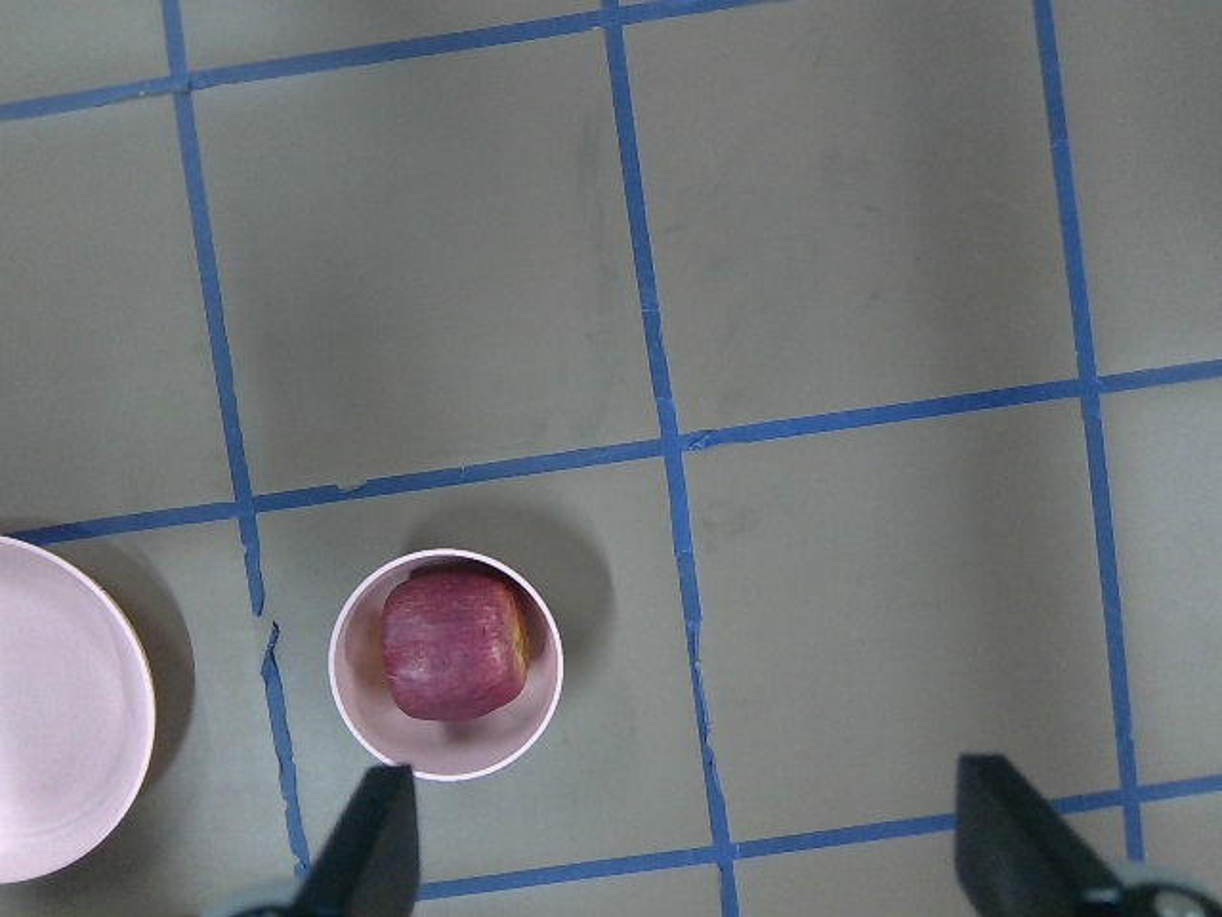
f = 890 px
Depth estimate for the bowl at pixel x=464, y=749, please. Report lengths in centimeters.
I'd say 48.7 centimeters.
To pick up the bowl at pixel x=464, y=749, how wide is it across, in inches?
roughly 4.9 inches
